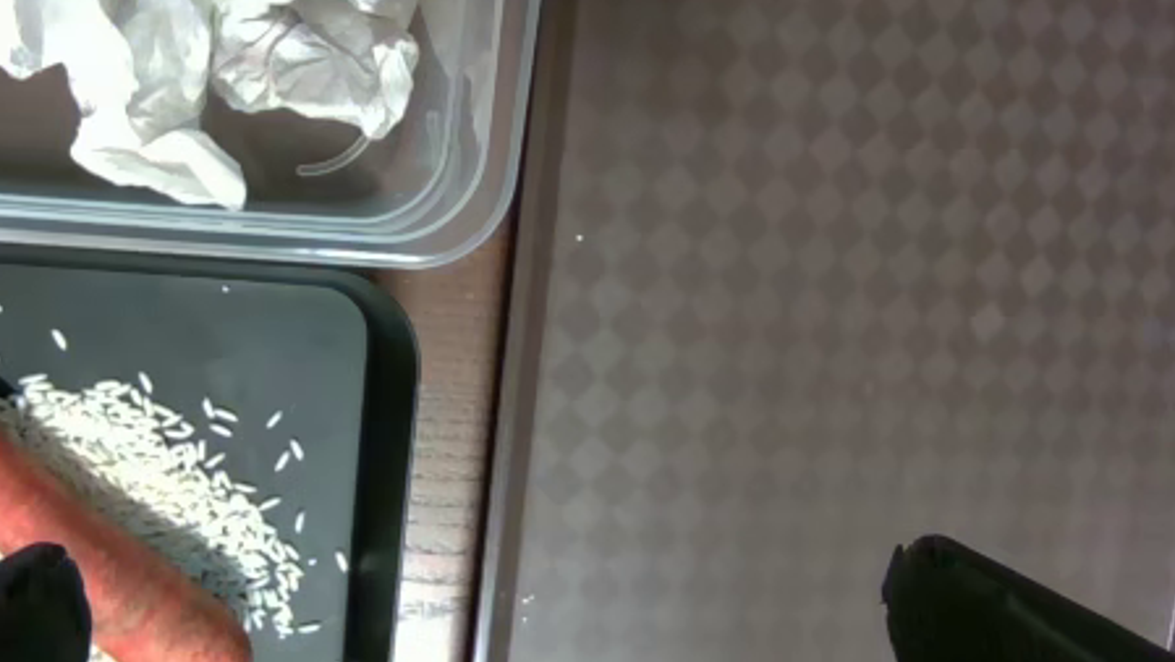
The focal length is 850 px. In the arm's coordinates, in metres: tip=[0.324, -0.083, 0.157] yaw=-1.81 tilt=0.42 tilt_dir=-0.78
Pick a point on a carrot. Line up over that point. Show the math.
Carrot: at (168, 629)
Spot straight below the gripper: (354, 346)
Gap right in the picture ≈ -0.052 m
Gap up in the picture ≈ -0.071 m
Picture right, in the arm's axes = (cos(yaw), sin(yaw)) = (cos(-1.81), sin(-1.81)) = (-0.237, -0.972)
Picture up, in the arm's axes = (-sin(yaw), cos(yaw)) = (0.972, -0.237)
Move = gap right · picture right + gap up · picture up = -0.052 · (-0.237, -0.972) + (-0.071) · (0.972, -0.237) = (-0.057, 0.067) m
Target = tip + move = (0.324, -0.083) + (-0.057, 0.067) = (0.267, -0.016) m
Distance to move = √((-0.057)² + 0.067²) = 0.088 m
Already lined up (within 0.02 m)? 0.088 ≥ 0.02, so no
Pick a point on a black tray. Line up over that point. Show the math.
Black tray: at (273, 338)
Spot straight below the gripper: (354, 346)
Gap right in the picture ≈ -0.023 m
Gap up in the picture ≈ 0.003 m
Picture right, in the arm's axes = (cos(yaw), sin(yaw)) = (cos(-1.81), sin(-1.81)) = (-0.237, -0.972)
Picture up, in the arm's axes = (-sin(yaw), cos(yaw)) = (0.972, -0.237)
Move = gap right · picture right + gap up · picture up = -0.023 · (-0.237, -0.972) + 0.003 · (0.972, -0.237) = (0.008, 0.022) m
Target = tip + move = (0.324, -0.083) + (0.008, 0.022) = (0.332, -0.061) m
Distance to move = √(0.008² + 0.022²) = 0.023 m
Already lined up (within 0.02 m)? 0.023 ≥ 0.02, so no
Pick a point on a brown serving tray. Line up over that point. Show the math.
Brown serving tray: at (919, 194)
Spot straight below the gripper: (354, 346)
Gap right in the picture ≈ 0.190 m
Gap up in the picture ≈ 0.046 m
Picture right, in the arm's axes = (cos(yaw), sin(yaw)) = (cos(-1.81), sin(-1.81)) = (-0.237, -0.972)
Picture up, in the arm's axes = (-sin(yaw), cos(yaw)) = (0.972, -0.237)
Move = gap right · picture right + gap up · picture up = 0.190 · (-0.237, -0.972) + 0.046 · (0.972, -0.237) = (0.000, -0.196) m
Target = tip + move = (0.324, -0.083) + (0.000, -0.196) = (0.324, -0.279) m
Distance to move = √(0.000² + (-0.196)²) = 0.196 m
Already lined up (within 0.02 m)? 0.196 ≥ 0.02, so no
